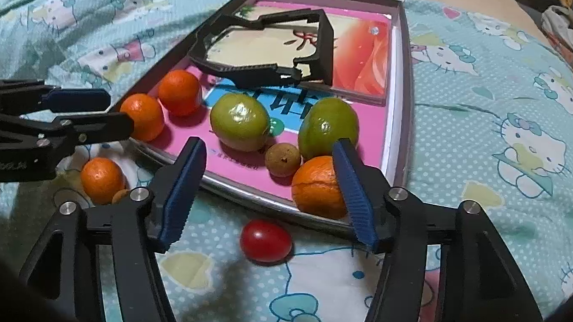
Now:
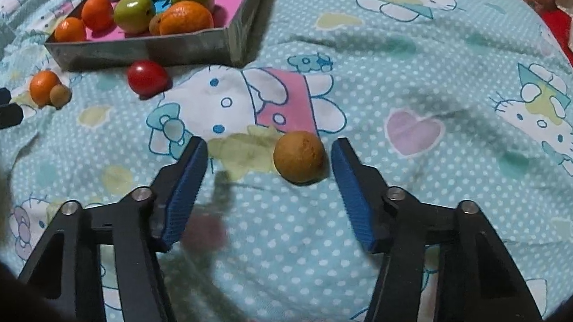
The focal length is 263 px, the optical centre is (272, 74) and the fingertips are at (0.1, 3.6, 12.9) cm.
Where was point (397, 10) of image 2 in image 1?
[528, 185]
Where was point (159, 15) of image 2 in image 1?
[282, 144]
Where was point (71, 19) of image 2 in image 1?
[145, 99]
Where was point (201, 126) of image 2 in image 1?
out of view
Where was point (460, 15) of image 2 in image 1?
[567, 180]
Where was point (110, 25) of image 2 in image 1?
[197, 113]
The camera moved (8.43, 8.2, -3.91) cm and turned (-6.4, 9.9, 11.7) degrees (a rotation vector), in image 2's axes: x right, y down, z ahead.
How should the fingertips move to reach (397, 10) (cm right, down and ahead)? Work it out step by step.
Same point in image 1: (528, 185)
Lens distortion: too large to triangulate
Estimated depth ≈ 19.1 cm
Right of the camera ≈ 10.1 cm
Down from the camera ≈ -5.2 cm
From the fingertips = (right, down, depth) - fingertips = (10.1, -5.2, 19.1) - (0.1, 3.6, 12.9) = (10.0, -8.8, 6.2) cm
Between the fingers? no
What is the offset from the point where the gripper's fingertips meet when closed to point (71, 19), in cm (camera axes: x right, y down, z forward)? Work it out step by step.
Same point in image 1: (145, 99)
Lens distortion: too large to triangulate
Estimated depth ≈ 21.2 cm
Right of the camera ≈ -21.1 cm
Down from the camera ≈ -5.8 cm
From the fingertips = (right, down, depth) - fingertips = (-21.1, -5.8, 21.2) - (0.1, 3.6, 12.9) = (-21.2, -9.4, 8.3) cm
Between the fingers? no
